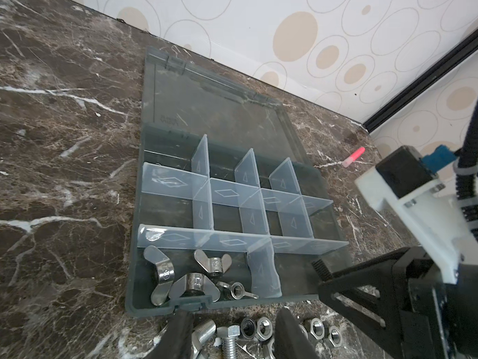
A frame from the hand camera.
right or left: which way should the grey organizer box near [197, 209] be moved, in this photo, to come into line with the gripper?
right
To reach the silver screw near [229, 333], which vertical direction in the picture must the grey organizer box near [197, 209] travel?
down
